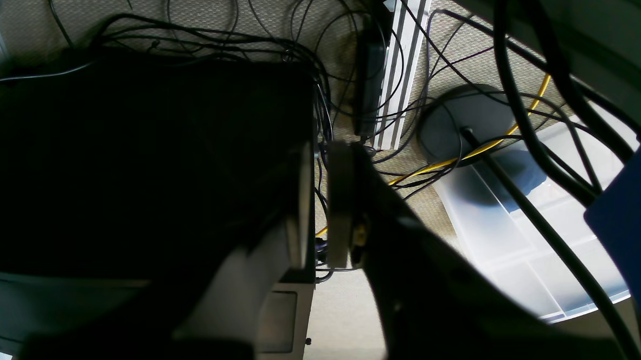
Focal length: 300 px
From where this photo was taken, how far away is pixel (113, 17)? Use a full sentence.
The camera sees pixel (113, 17) at a depth of 55.1 centimetres.
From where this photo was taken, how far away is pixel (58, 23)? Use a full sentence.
The camera sees pixel (58, 23) at a depth of 55.8 centimetres.
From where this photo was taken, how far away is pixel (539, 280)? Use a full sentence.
The camera sees pixel (539, 280) at a depth of 66.6 centimetres.
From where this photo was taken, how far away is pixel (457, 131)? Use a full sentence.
The camera sees pixel (457, 131) at a depth of 71.2 centimetres.
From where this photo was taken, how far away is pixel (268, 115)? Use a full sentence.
The camera sees pixel (268, 115) at a depth of 42.2 centimetres.
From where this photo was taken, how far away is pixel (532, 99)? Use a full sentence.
The camera sees pixel (532, 99) at a depth of 66.8 centimetres.
